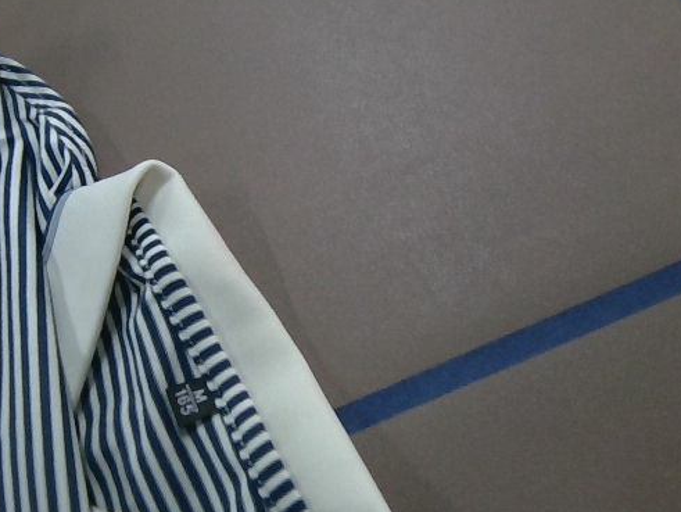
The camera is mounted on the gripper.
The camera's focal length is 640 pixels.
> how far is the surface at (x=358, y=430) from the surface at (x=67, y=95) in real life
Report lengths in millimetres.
198 millimeters.
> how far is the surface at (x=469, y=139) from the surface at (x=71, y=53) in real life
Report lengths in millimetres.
188 millimeters.
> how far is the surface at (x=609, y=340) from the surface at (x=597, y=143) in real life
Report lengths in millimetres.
75 millimeters.
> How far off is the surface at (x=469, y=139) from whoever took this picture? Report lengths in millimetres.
244 millimeters.
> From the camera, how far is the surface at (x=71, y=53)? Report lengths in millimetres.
297 millimeters.
